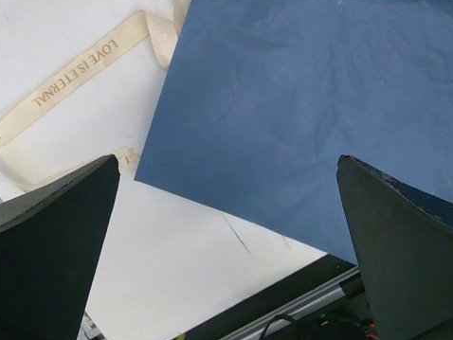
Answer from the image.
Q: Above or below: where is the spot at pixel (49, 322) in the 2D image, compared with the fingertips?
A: below
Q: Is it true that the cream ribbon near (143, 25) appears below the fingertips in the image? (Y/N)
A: N
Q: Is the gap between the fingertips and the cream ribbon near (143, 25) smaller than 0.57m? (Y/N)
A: Y
